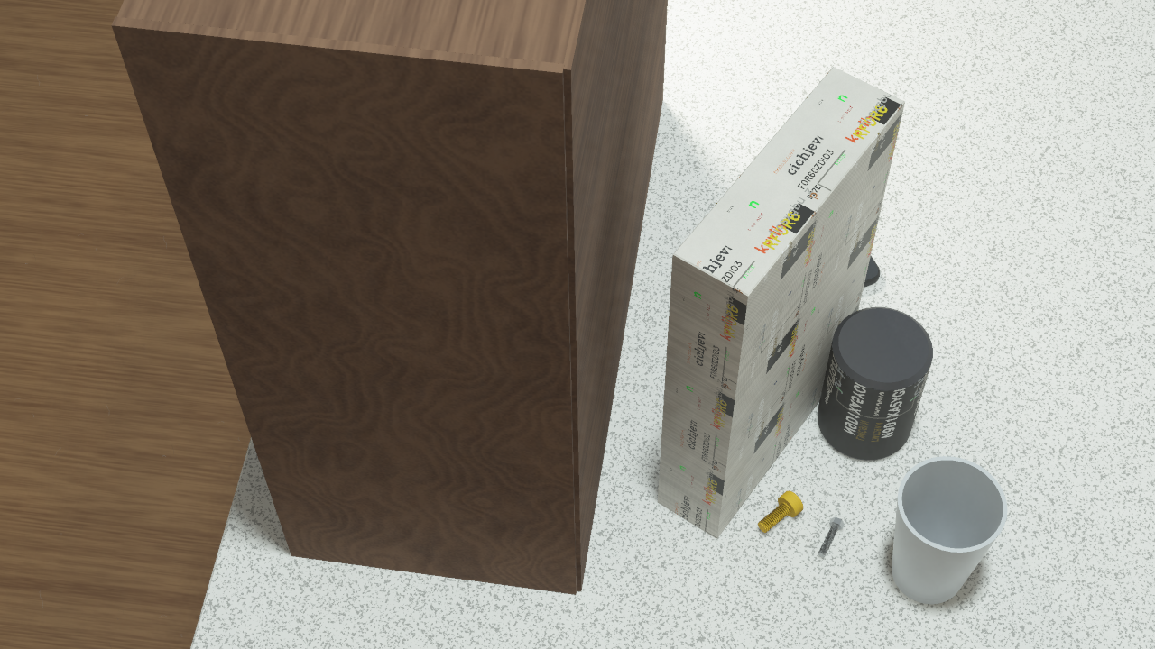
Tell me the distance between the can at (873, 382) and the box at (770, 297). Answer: Approximately 0.20 metres.
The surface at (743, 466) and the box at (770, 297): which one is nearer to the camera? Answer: Closer: the box at (770, 297)
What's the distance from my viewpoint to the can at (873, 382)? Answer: 1.20 metres from the camera.
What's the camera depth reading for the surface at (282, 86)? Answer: About 0.80 metres.
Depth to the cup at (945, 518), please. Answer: The depth is 1.22 metres.
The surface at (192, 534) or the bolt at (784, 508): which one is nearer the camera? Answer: The bolt at (784, 508) is the nearer one.
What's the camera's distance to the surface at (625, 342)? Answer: I'd say 1.36 metres.
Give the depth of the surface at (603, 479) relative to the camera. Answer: 1.28 metres or so.
